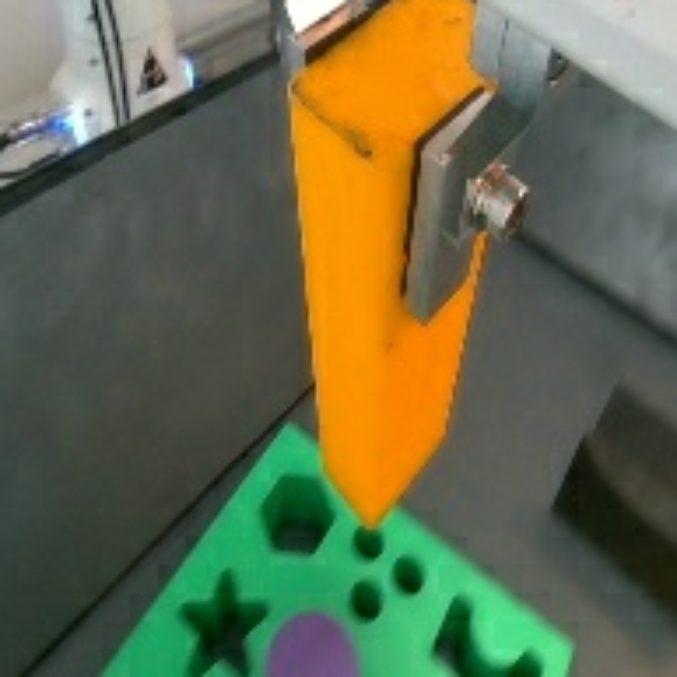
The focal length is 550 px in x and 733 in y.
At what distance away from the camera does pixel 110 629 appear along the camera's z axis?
38.8 cm

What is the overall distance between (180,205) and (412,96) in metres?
0.351

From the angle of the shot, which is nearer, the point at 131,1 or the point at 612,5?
the point at 612,5

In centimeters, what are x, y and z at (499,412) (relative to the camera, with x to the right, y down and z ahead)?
(14.9, 5.1, 50.6)

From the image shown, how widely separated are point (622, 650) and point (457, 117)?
385mm

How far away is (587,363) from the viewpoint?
0.543m

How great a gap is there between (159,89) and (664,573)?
22.91 inches

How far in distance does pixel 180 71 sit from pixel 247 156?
0.710 feet

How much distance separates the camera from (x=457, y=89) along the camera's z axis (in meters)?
0.127

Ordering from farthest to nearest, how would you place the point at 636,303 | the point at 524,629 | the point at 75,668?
the point at 636,303, the point at 75,668, the point at 524,629

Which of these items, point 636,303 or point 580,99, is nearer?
point 636,303

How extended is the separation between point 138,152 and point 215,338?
12.5 centimetres

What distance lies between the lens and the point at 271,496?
0.402m

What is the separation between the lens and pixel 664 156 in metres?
0.575

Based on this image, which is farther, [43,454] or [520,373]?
[520,373]

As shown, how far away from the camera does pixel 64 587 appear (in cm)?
38.3

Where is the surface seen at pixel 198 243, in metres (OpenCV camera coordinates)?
(-0.115, -0.058, 0.451)

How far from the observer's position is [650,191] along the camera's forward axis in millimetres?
578

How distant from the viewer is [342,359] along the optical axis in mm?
173

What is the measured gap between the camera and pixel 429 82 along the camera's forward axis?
13.0 cm

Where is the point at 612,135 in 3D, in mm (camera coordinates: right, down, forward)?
(302, -169, 601)

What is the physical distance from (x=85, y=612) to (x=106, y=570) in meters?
0.025

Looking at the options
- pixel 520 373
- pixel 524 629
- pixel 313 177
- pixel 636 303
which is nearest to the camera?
pixel 313 177
